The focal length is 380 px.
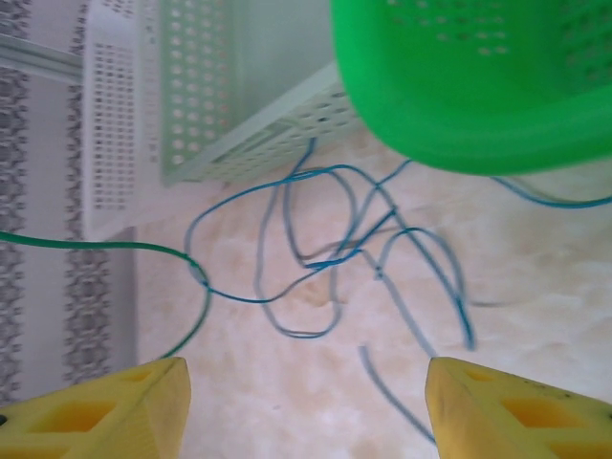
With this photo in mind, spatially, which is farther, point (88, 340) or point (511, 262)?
point (88, 340)

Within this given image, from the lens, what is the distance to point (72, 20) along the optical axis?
2.023 feet

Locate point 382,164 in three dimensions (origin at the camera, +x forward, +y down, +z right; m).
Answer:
(0.245, -0.045, 0.049)

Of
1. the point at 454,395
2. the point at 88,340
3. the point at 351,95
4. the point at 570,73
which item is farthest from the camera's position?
the point at 88,340

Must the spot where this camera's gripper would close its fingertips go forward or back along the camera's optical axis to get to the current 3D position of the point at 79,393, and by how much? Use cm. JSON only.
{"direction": "back", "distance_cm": 2.1}

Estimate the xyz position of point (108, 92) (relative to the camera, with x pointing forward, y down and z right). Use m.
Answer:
(0.540, -0.205, -0.286)

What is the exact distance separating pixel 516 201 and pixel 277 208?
201 millimetres

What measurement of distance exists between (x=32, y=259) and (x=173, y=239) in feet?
0.993

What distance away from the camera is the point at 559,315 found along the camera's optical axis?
0.540 feet

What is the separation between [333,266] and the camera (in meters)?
0.279

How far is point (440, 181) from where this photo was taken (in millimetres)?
212

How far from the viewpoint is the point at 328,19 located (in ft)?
0.936

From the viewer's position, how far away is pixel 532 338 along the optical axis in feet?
0.568

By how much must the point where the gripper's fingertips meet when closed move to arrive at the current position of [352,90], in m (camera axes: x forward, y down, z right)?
(0.040, -0.086, 0.016)

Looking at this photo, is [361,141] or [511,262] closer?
[511,262]

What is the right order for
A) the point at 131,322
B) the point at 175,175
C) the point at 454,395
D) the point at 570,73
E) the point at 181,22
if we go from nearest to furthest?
the point at 454,395 → the point at 570,73 → the point at 175,175 → the point at 181,22 → the point at 131,322

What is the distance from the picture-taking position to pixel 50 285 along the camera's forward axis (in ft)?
2.140

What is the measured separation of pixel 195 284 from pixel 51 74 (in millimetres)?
543

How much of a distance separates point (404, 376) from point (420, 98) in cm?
17.2

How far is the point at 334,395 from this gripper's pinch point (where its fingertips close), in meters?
0.200

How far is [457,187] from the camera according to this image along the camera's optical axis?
0.204 metres

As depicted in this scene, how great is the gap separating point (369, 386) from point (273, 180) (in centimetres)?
19.0

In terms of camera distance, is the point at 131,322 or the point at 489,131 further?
the point at 131,322

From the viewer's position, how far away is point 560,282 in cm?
16.5

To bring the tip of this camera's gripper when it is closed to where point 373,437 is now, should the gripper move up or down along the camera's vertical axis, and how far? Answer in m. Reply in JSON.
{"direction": "down", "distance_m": 0.098}

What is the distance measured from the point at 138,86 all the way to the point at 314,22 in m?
0.158

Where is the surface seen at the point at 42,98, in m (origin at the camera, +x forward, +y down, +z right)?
(0.689, -0.250, -0.489)
